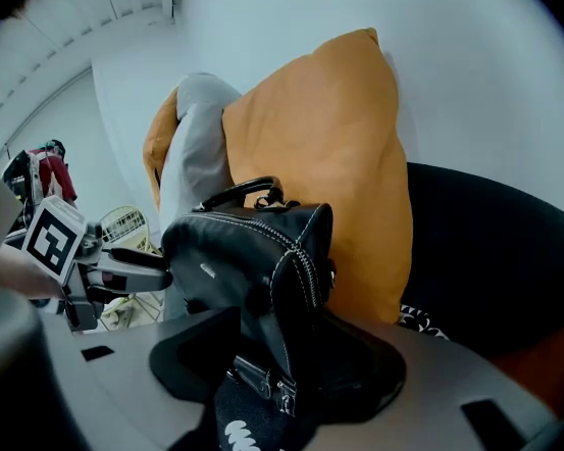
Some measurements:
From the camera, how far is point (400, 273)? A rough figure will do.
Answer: 201 mm.
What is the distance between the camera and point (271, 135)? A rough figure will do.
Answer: 248 mm.
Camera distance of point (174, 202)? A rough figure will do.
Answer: 368 mm.
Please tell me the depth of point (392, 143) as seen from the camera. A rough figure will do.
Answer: 162 mm.
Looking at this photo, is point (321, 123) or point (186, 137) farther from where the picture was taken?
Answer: Point (186, 137).
